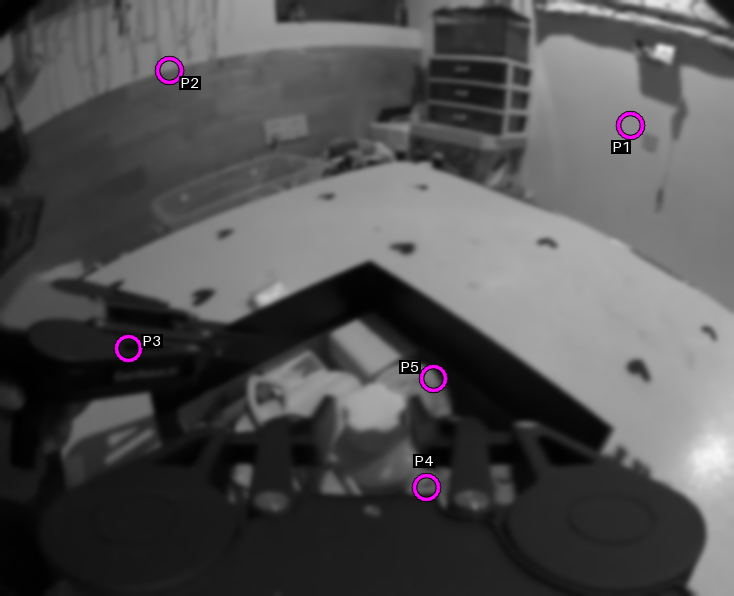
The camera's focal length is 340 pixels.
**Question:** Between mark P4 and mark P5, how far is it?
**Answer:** Approximately 6.8 centimetres

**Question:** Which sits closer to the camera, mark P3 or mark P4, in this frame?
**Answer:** Mark P3

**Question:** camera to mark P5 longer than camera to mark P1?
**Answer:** Nope

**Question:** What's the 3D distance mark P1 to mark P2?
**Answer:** Approximately 145.3 centimetres

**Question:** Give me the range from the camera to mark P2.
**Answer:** Approximately 68.1 centimetres

